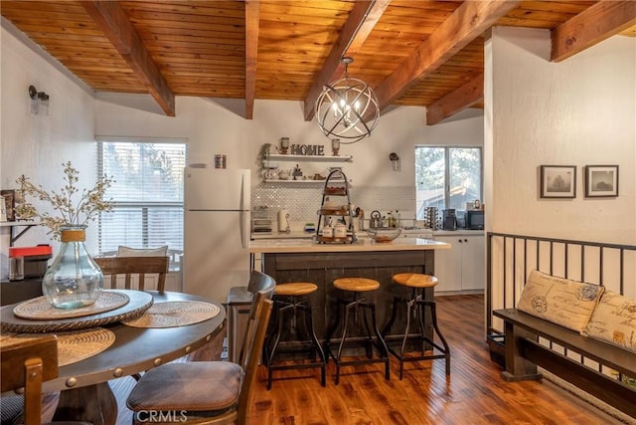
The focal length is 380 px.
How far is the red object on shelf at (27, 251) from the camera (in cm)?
266.4
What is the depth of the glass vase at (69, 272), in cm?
158.7
